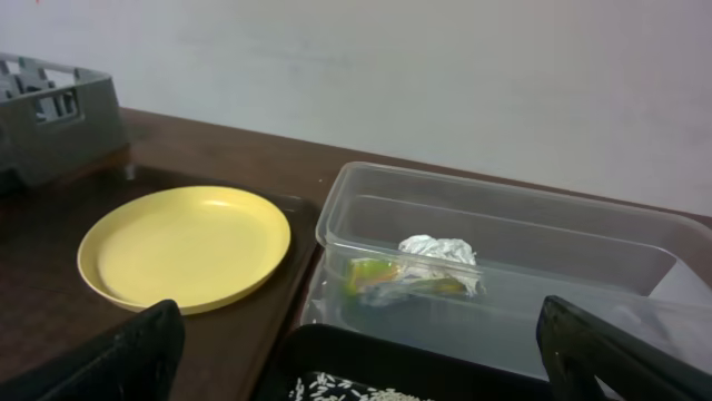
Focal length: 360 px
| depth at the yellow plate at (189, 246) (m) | 0.359 |
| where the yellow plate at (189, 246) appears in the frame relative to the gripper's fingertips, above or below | above |
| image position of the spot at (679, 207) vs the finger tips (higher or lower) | higher |
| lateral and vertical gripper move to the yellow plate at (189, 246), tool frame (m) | left by 0.164, down by 0.121 |
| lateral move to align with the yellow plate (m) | left by 0.164 |
